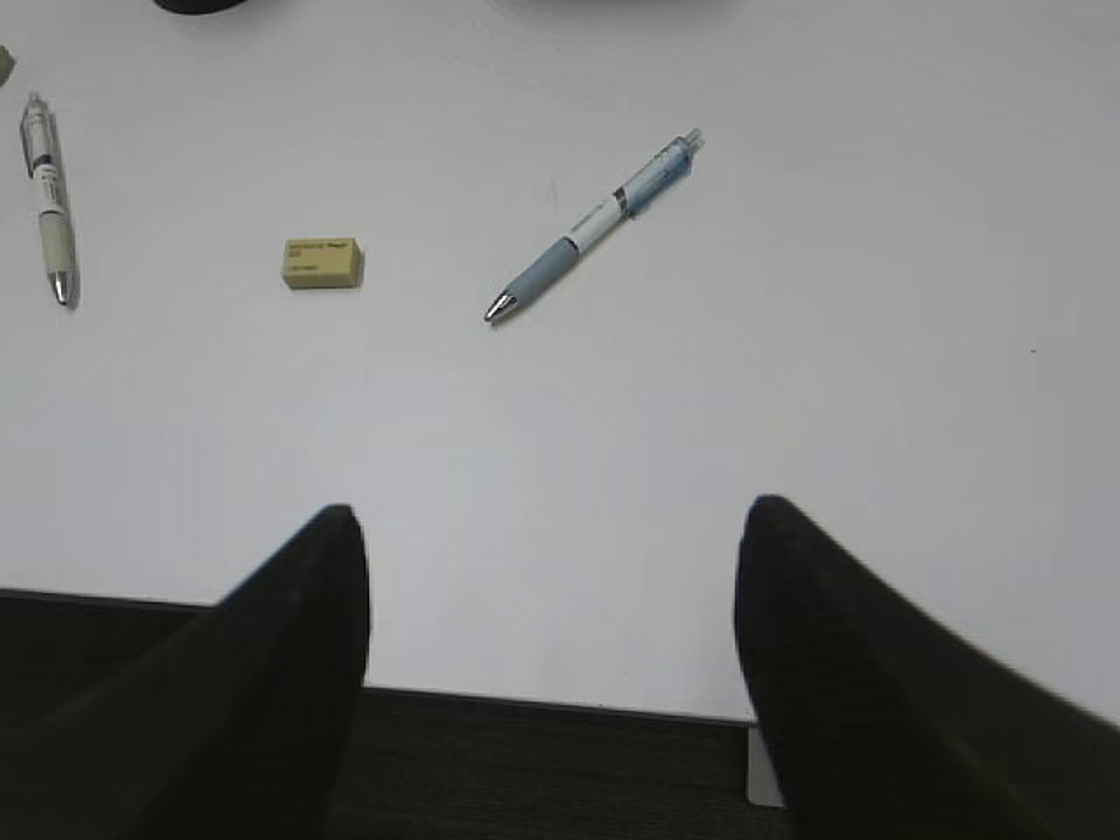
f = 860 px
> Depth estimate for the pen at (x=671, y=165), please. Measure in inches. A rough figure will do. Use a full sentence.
Seen from the camera, the pen at (x=671, y=165) lies at a depth of 16in.
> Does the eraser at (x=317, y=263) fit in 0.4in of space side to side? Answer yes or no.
No.
